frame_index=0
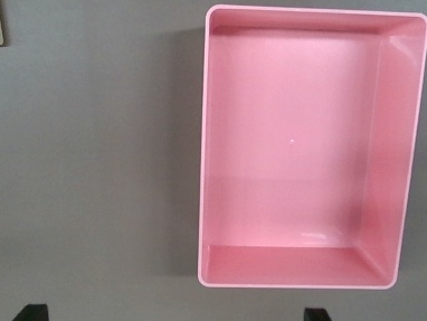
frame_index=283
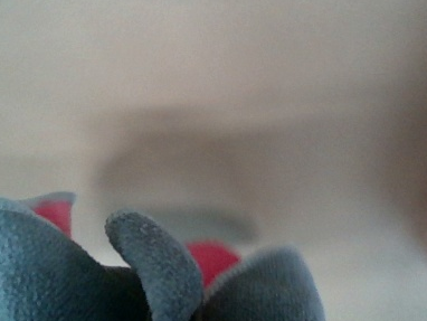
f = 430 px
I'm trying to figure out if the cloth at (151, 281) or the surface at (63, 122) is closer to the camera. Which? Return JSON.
{"answer": "cloth at (151, 281)"}

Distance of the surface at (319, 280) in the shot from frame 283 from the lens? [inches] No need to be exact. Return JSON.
{"answer_in": 12}

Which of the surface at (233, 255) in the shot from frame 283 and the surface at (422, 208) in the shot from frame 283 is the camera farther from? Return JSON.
{"answer": "surface at (422, 208) in the shot from frame 283"}

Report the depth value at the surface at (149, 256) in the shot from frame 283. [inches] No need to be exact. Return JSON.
{"answer_in": 5}

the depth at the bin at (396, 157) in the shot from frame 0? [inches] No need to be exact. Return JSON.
{"answer_in": 20}

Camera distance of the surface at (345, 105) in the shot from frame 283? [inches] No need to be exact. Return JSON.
{"answer_in": 9}

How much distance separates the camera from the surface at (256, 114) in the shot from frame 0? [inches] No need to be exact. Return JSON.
{"answer_in": 23}

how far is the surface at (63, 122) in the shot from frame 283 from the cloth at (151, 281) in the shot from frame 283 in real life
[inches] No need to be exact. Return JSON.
{"answer_in": 5}

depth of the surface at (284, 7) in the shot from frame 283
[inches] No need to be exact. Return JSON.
{"answer_in": 8}

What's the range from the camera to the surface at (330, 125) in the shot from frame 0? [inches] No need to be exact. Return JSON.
{"answer_in": 23}

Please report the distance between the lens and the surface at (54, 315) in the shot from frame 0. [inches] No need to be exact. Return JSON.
{"answer_in": 25}

